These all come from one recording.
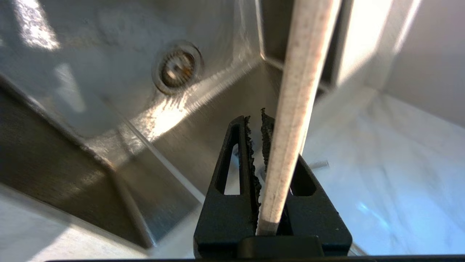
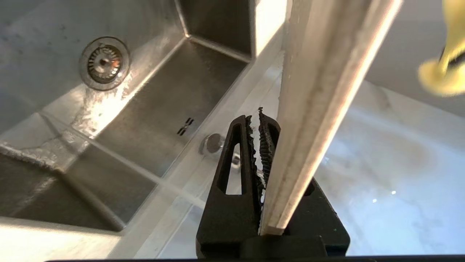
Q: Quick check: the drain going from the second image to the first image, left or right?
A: right
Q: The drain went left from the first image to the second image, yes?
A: yes
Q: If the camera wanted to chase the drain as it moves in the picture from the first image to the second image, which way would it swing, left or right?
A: left
